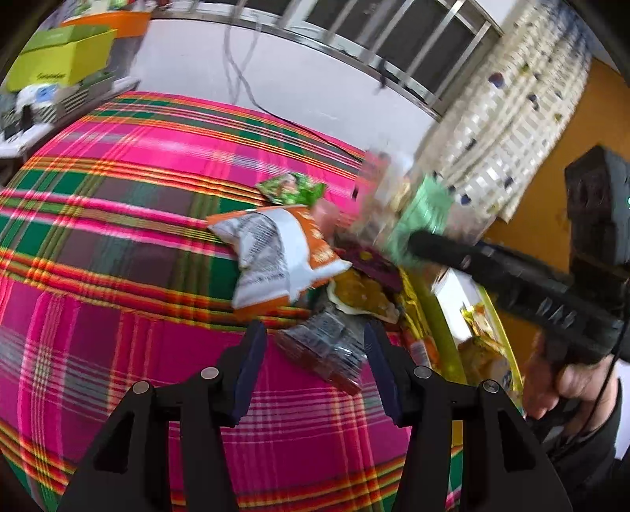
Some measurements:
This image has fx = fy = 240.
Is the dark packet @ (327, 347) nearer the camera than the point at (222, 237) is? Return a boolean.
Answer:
true
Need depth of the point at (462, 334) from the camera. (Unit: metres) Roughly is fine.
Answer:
0.25 m
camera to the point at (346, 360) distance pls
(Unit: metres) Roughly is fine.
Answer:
0.14 m
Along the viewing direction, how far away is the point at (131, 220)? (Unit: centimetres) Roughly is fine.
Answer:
16 cm
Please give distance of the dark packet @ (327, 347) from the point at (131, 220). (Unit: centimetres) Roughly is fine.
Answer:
18 cm
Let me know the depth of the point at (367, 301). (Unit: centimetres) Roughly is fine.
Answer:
19 cm
